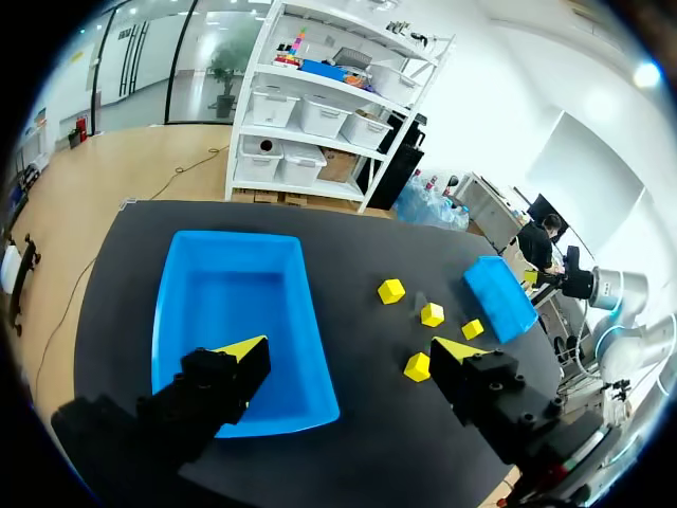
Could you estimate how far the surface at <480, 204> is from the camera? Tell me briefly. Relative to the camera, the surface at <480, 204> sits at a depth of 258.8 cm.
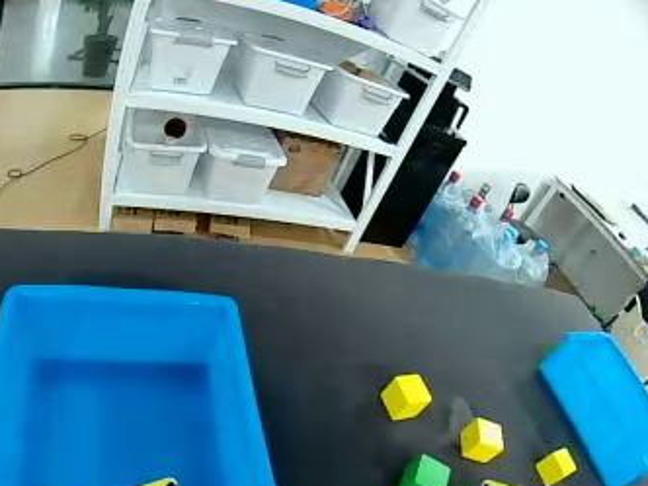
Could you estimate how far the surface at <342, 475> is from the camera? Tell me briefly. Relative to the camera, the surface at <342, 475> sits at a depth of 28.1 cm.
